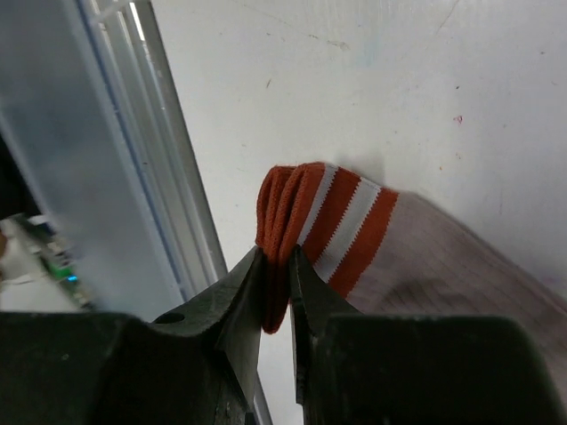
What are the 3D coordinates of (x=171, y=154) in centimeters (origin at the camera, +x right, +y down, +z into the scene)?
(-7.4, -3.9, 23.4)

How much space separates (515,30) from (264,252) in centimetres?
10.3

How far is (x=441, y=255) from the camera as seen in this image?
12.2 centimetres

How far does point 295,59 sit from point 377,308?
0.348ft

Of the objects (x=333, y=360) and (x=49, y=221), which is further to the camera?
(x=49, y=221)

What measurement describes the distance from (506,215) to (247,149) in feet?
0.392

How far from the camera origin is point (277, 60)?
14.4cm

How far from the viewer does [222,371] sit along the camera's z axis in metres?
0.063

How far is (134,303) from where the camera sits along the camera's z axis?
0.473m

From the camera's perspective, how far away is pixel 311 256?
142 mm

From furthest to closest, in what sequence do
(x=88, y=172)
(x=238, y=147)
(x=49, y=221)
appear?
(x=49, y=221)
(x=88, y=172)
(x=238, y=147)

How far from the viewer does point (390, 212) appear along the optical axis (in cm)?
13.0

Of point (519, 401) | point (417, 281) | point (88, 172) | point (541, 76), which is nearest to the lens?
point (519, 401)

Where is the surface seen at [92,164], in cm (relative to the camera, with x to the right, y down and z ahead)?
(-19.1, -4.9, 35.1)

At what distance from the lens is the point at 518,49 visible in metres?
0.089

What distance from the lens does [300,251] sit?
135 mm

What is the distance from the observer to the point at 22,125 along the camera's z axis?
0.483 m

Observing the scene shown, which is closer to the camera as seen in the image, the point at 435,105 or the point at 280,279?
the point at 435,105

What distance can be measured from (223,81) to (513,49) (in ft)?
0.403

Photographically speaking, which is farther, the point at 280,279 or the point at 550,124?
the point at 280,279

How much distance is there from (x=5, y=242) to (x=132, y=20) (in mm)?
865

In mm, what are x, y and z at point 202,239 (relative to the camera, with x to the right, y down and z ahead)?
(-58, 20, 254)

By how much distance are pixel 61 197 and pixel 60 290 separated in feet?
1.429
